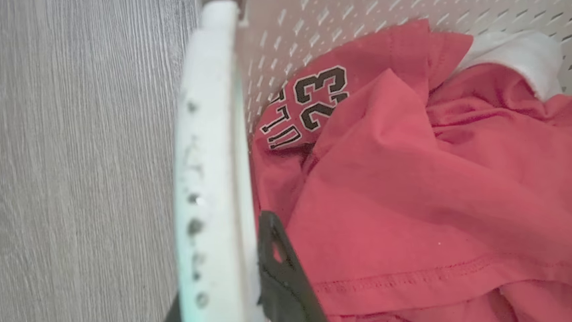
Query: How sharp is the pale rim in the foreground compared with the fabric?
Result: The pale rim in the foreground is noticeably blurred, whereas the fabric is in clearer focus.
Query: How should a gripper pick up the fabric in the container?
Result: It should pinch a raised fold of the fabric and lift slowly, so that the cloth does not snag on the container's rim.
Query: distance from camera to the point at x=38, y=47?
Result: 32.5 centimeters
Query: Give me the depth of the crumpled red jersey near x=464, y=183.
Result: 13.7 centimeters
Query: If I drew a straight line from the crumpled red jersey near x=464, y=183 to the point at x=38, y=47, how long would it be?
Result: 40.7 centimeters
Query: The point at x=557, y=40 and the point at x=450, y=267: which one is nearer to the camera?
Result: the point at x=450, y=267
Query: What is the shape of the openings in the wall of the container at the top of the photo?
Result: Small and elongated, like short slots.
